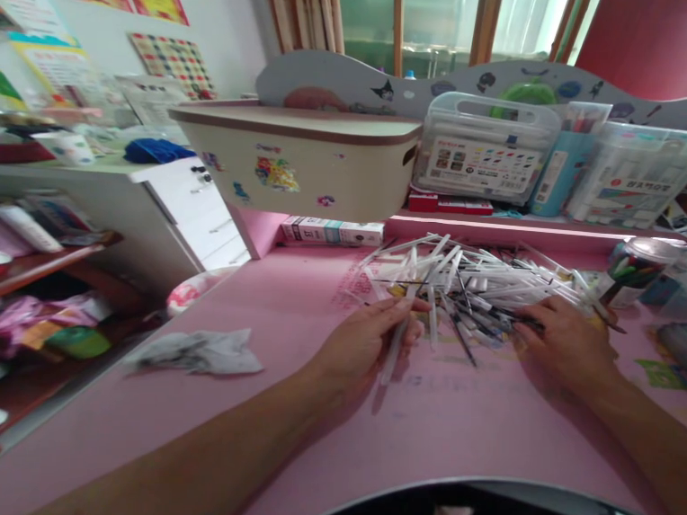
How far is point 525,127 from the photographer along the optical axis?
0.259 m

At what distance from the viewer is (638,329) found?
11.77 inches

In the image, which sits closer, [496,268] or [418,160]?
[418,160]

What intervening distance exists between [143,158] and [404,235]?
2.432 feet

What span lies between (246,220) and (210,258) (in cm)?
74.4

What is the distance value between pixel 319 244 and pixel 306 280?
117 mm

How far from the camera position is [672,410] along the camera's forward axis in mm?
226

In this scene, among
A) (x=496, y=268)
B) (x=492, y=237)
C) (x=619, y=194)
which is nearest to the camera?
(x=619, y=194)

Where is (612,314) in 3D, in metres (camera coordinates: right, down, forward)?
(0.379, 0.119, 0.323)

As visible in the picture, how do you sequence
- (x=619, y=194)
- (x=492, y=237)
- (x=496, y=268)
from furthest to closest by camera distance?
(x=492, y=237) > (x=496, y=268) > (x=619, y=194)

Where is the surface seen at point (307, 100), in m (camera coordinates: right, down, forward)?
(-0.052, -0.298, 0.400)

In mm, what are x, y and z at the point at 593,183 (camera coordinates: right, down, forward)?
(292, -113, 251)

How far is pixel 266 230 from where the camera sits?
1.753 ft

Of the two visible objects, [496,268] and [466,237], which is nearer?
[496,268]

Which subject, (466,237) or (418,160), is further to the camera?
(466,237)

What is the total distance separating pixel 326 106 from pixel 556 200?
38.1 cm

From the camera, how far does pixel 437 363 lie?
32.1 centimetres

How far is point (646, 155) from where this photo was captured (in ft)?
0.659

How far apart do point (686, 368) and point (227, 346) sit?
531 millimetres

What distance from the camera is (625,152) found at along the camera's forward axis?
0.681 ft

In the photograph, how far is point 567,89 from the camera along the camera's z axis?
256 mm

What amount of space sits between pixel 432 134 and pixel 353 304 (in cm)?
31.9

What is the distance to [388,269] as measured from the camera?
47.1 centimetres
